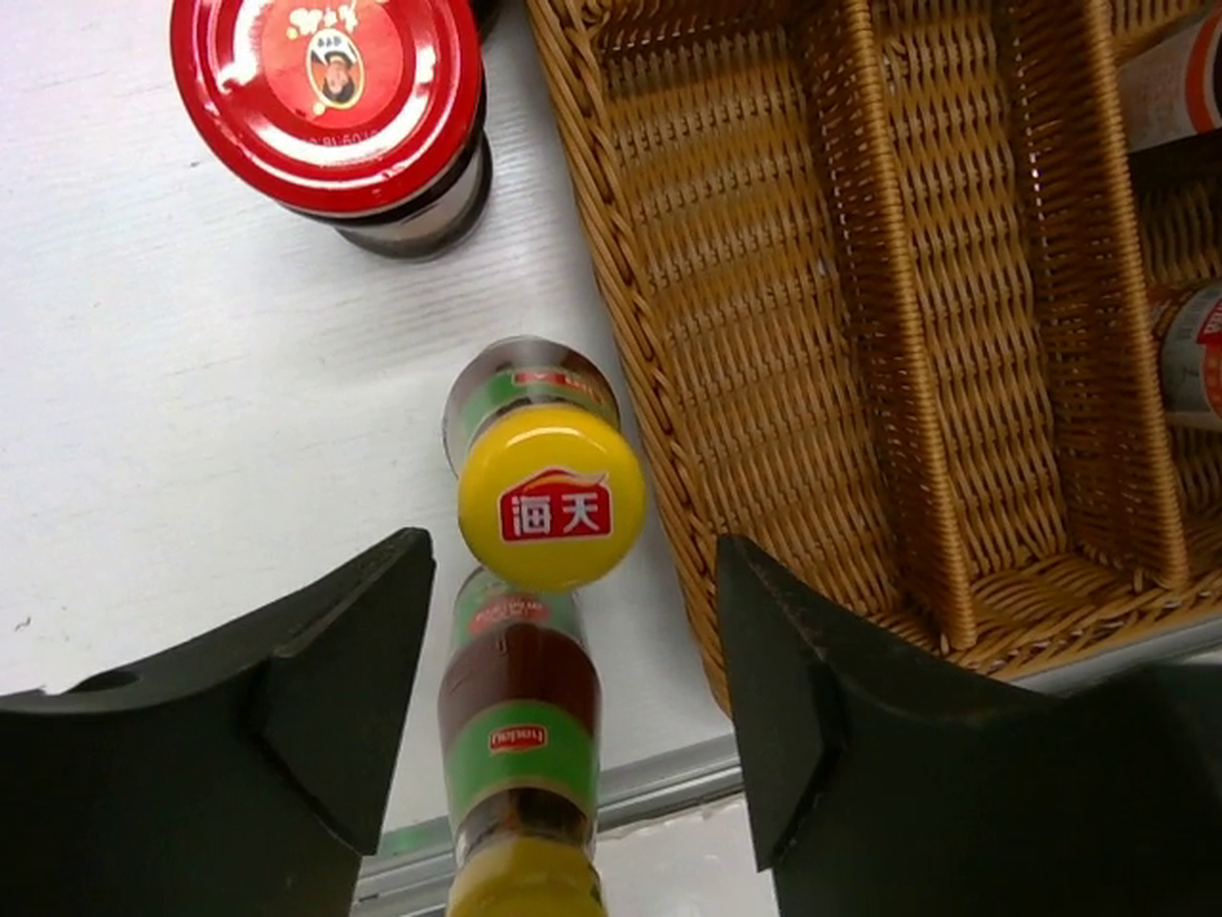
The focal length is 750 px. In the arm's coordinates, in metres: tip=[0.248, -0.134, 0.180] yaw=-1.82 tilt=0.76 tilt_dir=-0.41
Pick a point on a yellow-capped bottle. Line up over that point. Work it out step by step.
Yellow-capped bottle: pixel (548, 472)
Going straight down, the gripper lands at: (569, 550)
Offset right in the image ≈ -0.005 m
Offset up in the image ≈ 0.018 m
Image right, in the arm's axes = (cos(yaw), sin(yaw)) = (cos(-1.82), sin(-1.82)) = (-0.247, -0.969)
Image up, in the arm's axes = (-sin(yaw), cos(yaw)) = (0.969, -0.247)
Move = offset right * image right + offset up * image up = -0.005 * (-0.247, -0.969) + 0.018 * (0.969, -0.247) = (0.019, 0.000) m
Goal = tip + move = (0.248, -0.134) + (0.019, 0.000) = (0.267, -0.134) m
Distance to move = sqrt(0.019^2 + 0.000^2) = 0.019 m
Lined up already (within 0.02 m)? 0.019 < 0.02, so yes
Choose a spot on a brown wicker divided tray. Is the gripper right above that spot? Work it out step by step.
Brown wicker divided tray: pixel (860, 214)
Going straight down, the gripper lands at: (569, 550)
Offset right in the image ≈ 0.123 m
Offset up in the image ≈ 0.091 m
Image right, in the arm's axes = (cos(yaw), sin(yaw)) = (cos(-1.82), sin(-1.82)) = (-0.247, -0.969)
Image up, in the arm's axes = (-sin(yaw), cos(yaw)) = (0.969, -0.247)
Move = offset right * image right + offset up * image up = 0.123 * (-0.247, -0.969) + 0.091 * (0.969, -0.247) = (0.058, -0.142) m
Goal = tip + move = (0.248, -0.134) + (0.058, -0.142) = (0.306, -0.276) m
Distance to move = sqrt(0.058^2 + (-0.142)^2) = 0.153 m
Lined up (within 0.02 m)? 0.153 >= 0.02, so no
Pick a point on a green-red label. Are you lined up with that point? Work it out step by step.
Green-red label: pixel (524, 744)
Going straight down, the gripper lands at: (569, 550)
Offset right in the image ≈ -0.008 m
Offset up in the image ≈ -0.056 m
Image right, in the arm's axes = (cos(yaw), sin(yaw)) = (cos(-1.82), sin(-1.82)) = (-0.247, -0.969)
Image up, in the arm's axes = (-sin(yaw), cos(yaw)) = (0.969, -0.247)
Move = offset right * image right + offset up * image up = -0.008 * (-0.247, -0.969) + (-0.056) * (0.969, -0.247) = (-0.052, 0.022) m
Goal = tip + move = (0.248, -0.134) + (-0.052, 0.022) = (0.196, -0.112) m
Distance to move = sqrt((-0.052)^2 + 0.022^2) = 0.056 m
Lined up (within 0.02 m)? 0.056 >= 0.02, so no
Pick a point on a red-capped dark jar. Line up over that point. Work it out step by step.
Red-capped dark jar: pixel (340, 106)
Going straight down, the gripper lands at: (569, 550)
Offset right in the image ≈ -0.045 m
Offset up in the image ≈ 0.093 m
Image right, in the arm's axes = (cos(yaw), sin(yaw)) = (cos(-1.82), sin(-1.82)) = (-0.247, -0.969)
Image up, in the arm's axes = (-sin(yaw), cos(yaw)) = (0.969, -0.247)
Move = offset right * image right + offset up * image up = -0.045 * (-0.247, -0.969) + 0.093 * (0.969, -0.247) = (0.101, 0.021) m
Goal = tip + move = (0.248, -0.134) + (0.101, 0.021) = (0.349, -0.113) m
Distance to move = sqrt(0.101^2 + 0.021^2) = 0.103 m
Lined up already (within 0.02 m)? 0.103 >= 0.02, so no
